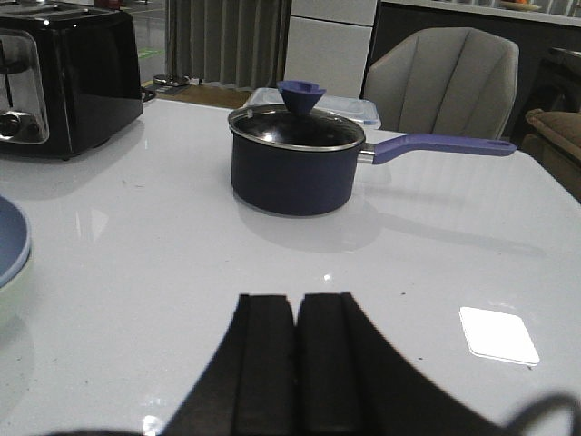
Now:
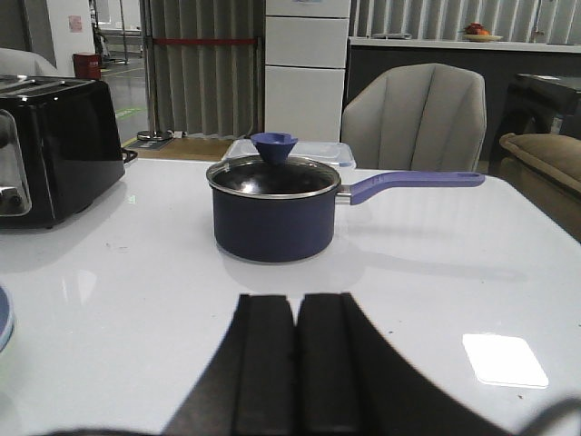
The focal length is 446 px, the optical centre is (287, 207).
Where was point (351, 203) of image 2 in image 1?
[374, 162]
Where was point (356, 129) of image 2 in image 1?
[380, 89]
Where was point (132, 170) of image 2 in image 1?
[150, 110]
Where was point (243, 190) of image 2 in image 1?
[265, 138]
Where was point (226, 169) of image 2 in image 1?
[249, 115]
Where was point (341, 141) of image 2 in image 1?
[366, 99]
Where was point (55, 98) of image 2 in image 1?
[78, 25]
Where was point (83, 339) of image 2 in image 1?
[96, 271]
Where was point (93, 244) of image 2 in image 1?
[108, 180]
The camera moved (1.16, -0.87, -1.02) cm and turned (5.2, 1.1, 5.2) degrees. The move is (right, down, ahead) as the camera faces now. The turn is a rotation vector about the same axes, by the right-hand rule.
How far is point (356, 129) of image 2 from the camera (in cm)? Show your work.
Match in image 1: (380, 89)
Lens distortion: small
Corrected for the turn = (380, 89) rotated by (-5.2, -1.1, -5.2) degrees = (360, 124)
Shift in y = 124 - 129 = -5 px, too small to triangulate
Depth by eye ~ 162.5 cm
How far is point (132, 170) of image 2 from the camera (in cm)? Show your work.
Match in image 1: (150, 110)
Lens distortion: small
Corrected for the turn = (150, 110) rotated by (-5.2, -1.1, -5.2) degrees = (136, 164)
Shift in y = 164 - 170 = -6 px, too small to triangulate
Depth by eye ~ 87.7 cm
